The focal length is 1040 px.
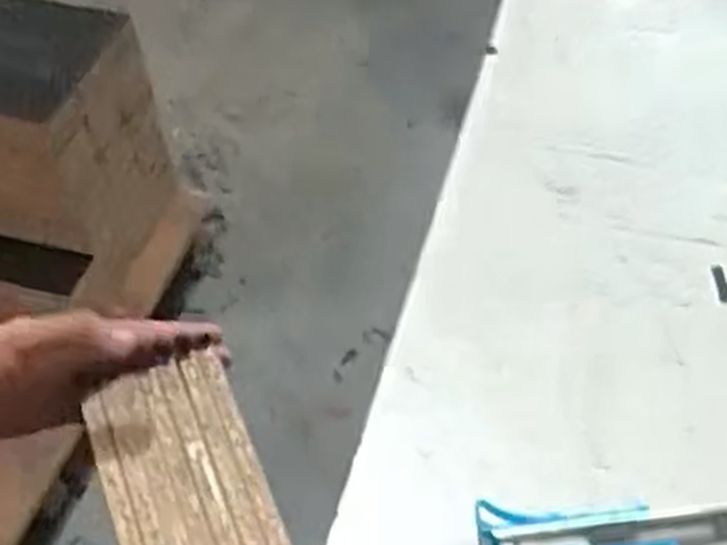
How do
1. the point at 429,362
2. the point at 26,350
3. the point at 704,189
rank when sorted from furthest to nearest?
the point at 704,189 > the point at 429,362 > the point at 26,350

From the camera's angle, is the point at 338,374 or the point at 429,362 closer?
the point at 429,362

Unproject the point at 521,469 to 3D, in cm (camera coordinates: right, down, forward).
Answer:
(10.8, 13.5, 71.3)

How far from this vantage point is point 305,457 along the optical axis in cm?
167.6

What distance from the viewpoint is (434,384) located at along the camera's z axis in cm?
76.2

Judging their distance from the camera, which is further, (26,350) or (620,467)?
(620,467)

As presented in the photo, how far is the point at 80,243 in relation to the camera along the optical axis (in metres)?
1.70

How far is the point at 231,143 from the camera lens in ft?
7.03

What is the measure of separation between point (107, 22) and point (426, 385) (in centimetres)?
97.9

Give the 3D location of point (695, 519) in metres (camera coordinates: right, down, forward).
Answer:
(0.213, 0.159, 0.669)

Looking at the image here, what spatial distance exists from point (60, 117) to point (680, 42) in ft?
3.12

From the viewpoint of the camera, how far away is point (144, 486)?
63.2cm

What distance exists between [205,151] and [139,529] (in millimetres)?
1554

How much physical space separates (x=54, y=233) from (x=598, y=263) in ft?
3.65

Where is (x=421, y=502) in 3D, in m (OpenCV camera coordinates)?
(0.039, 0.154, 0.703)

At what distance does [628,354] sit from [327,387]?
1022 millimetres

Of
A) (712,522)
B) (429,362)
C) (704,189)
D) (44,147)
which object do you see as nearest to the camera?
(712,522)

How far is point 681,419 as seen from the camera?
0.72 metres

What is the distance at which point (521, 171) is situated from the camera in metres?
0.88

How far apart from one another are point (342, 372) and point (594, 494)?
1.06m

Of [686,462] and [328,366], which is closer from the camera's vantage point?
[686,462]

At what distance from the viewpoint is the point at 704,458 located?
69.9cm

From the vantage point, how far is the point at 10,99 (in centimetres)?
157.0
